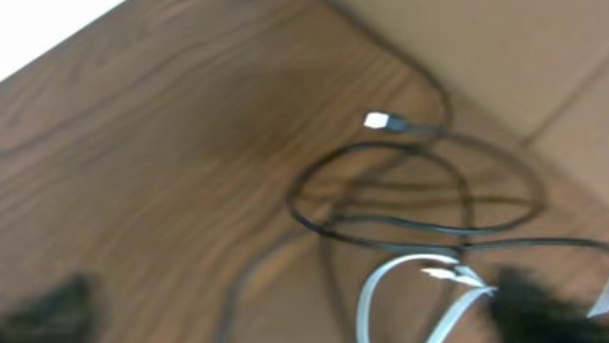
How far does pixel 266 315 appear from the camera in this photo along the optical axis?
35.3 cm

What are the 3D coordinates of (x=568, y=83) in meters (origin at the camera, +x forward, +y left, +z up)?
(0.333, -0.198, 0.066)

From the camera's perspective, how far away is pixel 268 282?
36.4 cm

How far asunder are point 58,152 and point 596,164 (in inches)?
19.18

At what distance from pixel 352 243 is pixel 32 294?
0.913 ft

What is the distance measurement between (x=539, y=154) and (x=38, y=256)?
1.510ft

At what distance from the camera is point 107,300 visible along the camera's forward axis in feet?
1.184

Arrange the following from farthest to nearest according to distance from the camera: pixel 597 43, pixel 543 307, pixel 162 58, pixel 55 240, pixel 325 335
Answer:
1. pixel 162 58
2. pixel 55 240
3. pixel 325 335
4. pixel 597 43
5. pixel 543 307

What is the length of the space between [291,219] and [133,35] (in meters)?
0.285

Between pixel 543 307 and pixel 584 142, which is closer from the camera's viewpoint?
pixel 543 307

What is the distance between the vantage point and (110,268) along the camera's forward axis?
1.221 feet

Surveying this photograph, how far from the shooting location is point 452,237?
1.227 ft

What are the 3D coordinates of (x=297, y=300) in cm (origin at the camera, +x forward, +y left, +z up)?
(35.6, 0.7, -10.5)

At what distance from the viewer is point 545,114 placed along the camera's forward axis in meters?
0.371

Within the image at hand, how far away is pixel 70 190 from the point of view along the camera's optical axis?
0.404 metres

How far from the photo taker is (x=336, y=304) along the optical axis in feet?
1.163

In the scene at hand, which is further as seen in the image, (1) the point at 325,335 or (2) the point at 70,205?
(2) the point at 70,205
